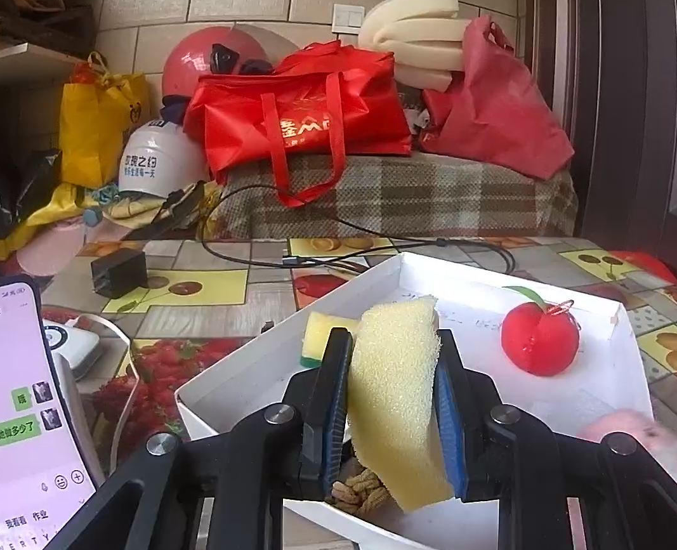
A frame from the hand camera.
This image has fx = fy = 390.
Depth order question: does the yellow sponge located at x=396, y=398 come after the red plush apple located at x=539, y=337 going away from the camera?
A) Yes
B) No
B) No
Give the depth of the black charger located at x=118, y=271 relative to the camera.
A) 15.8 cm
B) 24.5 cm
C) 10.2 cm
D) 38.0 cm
D) 38.0 cm
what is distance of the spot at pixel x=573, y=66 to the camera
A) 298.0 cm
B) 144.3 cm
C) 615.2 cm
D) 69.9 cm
D) 69.9 cm
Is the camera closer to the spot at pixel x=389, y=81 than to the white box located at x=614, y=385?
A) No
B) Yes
A) No
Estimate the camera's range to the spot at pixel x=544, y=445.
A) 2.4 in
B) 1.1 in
A) 2.4 in
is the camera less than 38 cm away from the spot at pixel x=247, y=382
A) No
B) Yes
B) Yes
